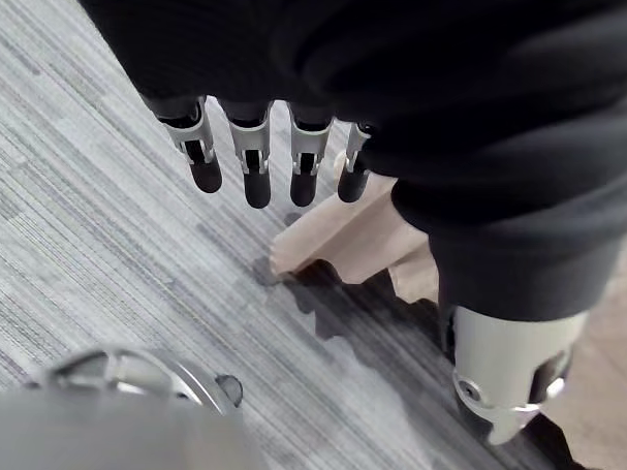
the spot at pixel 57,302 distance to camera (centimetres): 49.9
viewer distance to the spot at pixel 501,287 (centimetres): 6.0
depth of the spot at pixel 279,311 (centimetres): 62.2
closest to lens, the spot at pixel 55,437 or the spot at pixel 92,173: spot at pixel 55,437
